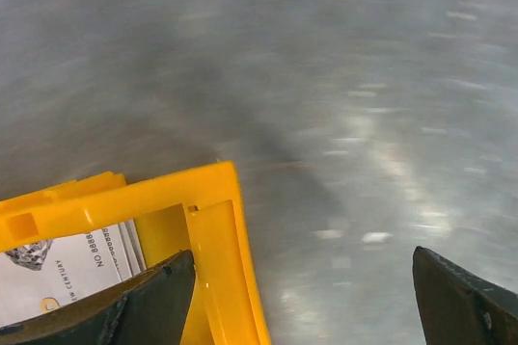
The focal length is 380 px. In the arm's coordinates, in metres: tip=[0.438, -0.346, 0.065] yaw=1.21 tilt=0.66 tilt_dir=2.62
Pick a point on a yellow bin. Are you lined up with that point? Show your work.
Yellow bin: pixel (217, 264)
Where the gripper would land if it went straight down: (291, 225)
Offset right in the image: about -0.033 m
Offset up in the image: about -0.003 m
Image right, in the arm's axes = (cos(yaw), sin(yaw)) = (cos(1.21), sin(1.21)) = (0.353, 0.936)
Image up, in the arm's axes = (-sin(yaw), cos(yaw)) = (-0.936, 0.353)
Move = offset right * image right + offset up * image up = -0.033 * (0.353, 0.936) + (-0.003) * (-0.936, 0.353) = (-0.009, -0.032) m
Target = tip + move = (0.438, -0.346) + (-0.009, -0.032) = (0.429, -0.378) m
Length of the move = sqrt((-0.009)^2 + (-0.032)^2) = 0.033 m
Lined up (within 0.02 m)? 0.033 >= 0.02, so no
